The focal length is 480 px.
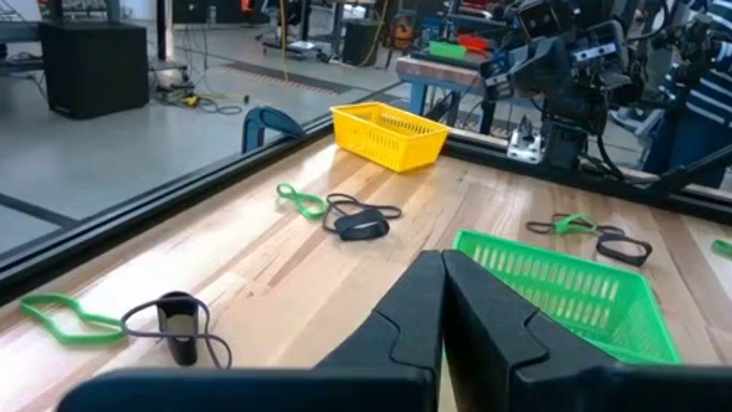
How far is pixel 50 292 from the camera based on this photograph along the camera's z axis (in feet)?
1.159

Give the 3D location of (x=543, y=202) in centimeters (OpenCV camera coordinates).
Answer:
(24.1, -0.5, 63.0)

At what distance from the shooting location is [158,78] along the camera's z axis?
423.4 centimetres

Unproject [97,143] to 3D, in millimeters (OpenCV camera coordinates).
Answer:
(-1611, -380, 2973)

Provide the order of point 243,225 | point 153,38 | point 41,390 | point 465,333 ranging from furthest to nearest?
1. point 153,38
2. point 243,225
3. point 41,390
4. point 465,333

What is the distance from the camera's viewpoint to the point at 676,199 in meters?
0.656

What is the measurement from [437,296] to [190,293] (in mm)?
294

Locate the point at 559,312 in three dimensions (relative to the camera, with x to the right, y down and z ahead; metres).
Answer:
(0.160, 0.088, 0.385)

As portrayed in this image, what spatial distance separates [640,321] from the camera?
33.3cm

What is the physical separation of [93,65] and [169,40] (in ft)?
5.525

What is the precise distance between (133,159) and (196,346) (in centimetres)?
281.2

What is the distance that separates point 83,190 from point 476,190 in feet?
7.655

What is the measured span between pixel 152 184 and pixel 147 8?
117.39 inches

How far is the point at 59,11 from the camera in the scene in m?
3.322

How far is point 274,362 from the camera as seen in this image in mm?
317

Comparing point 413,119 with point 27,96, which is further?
point 27,96

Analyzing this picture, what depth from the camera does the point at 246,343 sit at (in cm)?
33.0

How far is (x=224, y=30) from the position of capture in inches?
243.10

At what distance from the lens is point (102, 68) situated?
10.707 ft

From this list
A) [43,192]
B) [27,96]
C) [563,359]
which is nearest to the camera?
[563,359]

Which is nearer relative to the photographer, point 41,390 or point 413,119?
point 41,390

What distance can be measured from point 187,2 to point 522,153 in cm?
575.0

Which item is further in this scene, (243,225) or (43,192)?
(43,192)
